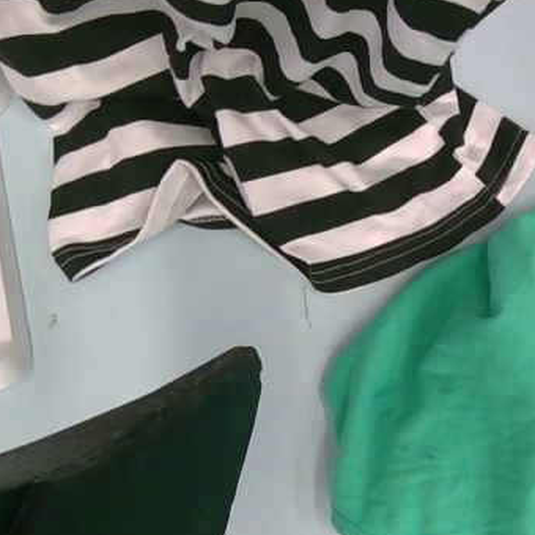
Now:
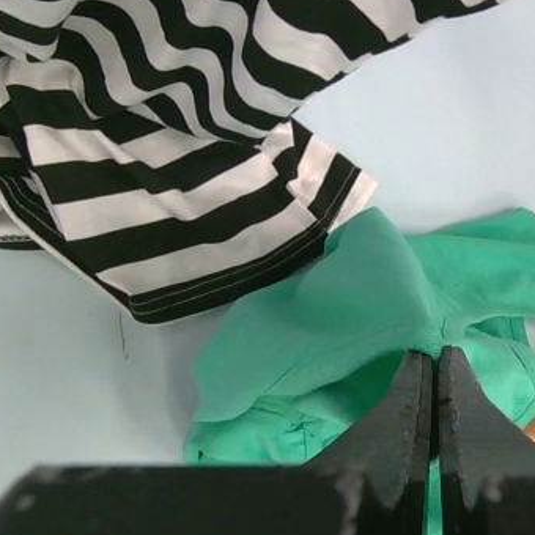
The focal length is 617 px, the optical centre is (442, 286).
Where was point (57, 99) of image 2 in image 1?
[242, 85]
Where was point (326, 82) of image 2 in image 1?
[478, 16]
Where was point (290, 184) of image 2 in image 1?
[457, 152]
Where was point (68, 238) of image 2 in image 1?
[255, 213]
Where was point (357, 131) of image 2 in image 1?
[524, 93]
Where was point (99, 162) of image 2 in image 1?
[279, 141]
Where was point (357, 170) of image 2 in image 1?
[525, 133]
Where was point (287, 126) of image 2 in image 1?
[451, 94]
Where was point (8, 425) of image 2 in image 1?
hidden
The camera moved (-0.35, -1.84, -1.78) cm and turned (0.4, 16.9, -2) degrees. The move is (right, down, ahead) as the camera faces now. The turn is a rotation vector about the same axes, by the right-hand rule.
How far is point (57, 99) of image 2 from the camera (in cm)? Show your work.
Same point in image 1: (242, 85)
Lens distortion: too large to triangulate
Estimated depth ≈ 29.9 cm
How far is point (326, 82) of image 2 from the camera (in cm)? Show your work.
Same point in image 1: (478, 16)
Lens distortion: small
Without the rotation = (478, 16) rotated by (-0.4, -16.9, 2) degrees = (303, 13)
Disparity in y = 13 - 82 = -69 px
Pixels from centre = 13 - 286 = -273 px
Depth = (focal length × move down - pixels from centre × move ahead) / disparity = (617 × (-1.84) - (-273) × (-1.78)) / (-69) = (-1135.28 - 485.94) / (-69) = -1621.22 / (-69) = 23.5 cm
